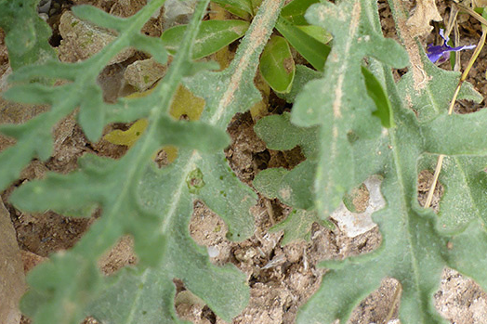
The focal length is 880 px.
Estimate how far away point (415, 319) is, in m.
0.19
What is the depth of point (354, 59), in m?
0.20
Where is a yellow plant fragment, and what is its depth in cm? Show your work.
Location: (176, 110)
Endpoints: (112, 144), (203, 99)
Size in the image = sqrt((203 - 112)^2 + (144 - 99)^2) = 102 px
True size ≈ 2.7 cm
Depth = focal length * true size / size in the image = 880 * 2.7 / 102 = 23.3 cm
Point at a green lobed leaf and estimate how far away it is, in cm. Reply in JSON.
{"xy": [345, 85], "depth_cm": 19.3}
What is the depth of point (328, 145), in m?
0.18
